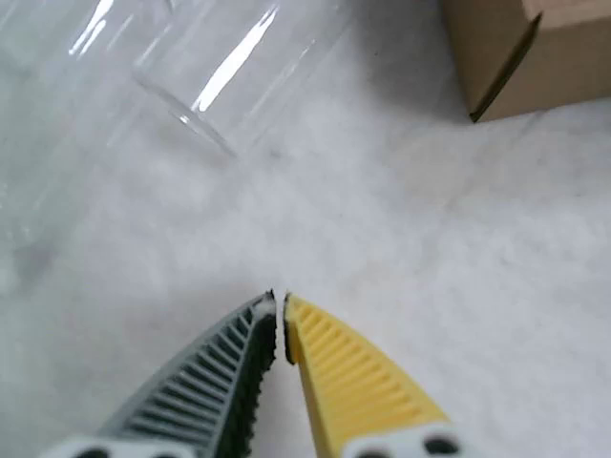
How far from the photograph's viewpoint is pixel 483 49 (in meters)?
0.160

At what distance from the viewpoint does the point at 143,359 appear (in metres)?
0.201

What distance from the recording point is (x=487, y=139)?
0.192 metres

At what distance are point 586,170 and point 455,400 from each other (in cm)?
11.2

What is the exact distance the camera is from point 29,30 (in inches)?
8.68

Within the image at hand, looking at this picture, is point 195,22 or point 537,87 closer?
point 537,87

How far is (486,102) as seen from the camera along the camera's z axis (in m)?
0.173

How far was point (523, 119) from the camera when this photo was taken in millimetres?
190

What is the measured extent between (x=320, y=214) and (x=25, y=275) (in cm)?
14.6

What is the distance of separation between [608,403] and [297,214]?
15.0cm

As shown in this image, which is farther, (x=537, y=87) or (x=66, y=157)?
(x=66, y=157)

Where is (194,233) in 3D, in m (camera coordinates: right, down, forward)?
(-0.048, 0.004, 0.203)

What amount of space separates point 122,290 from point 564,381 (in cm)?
19.7

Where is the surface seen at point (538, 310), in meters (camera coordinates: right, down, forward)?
(0.101, 0.035, 0.182)

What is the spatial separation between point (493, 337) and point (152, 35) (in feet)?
0.689

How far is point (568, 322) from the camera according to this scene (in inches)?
7.08

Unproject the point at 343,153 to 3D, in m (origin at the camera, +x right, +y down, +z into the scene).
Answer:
(0.021, -0.033, 0.197)

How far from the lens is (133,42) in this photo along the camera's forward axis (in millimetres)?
214

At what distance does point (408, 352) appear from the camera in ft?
0.607

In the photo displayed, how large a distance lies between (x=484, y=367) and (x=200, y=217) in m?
0.140
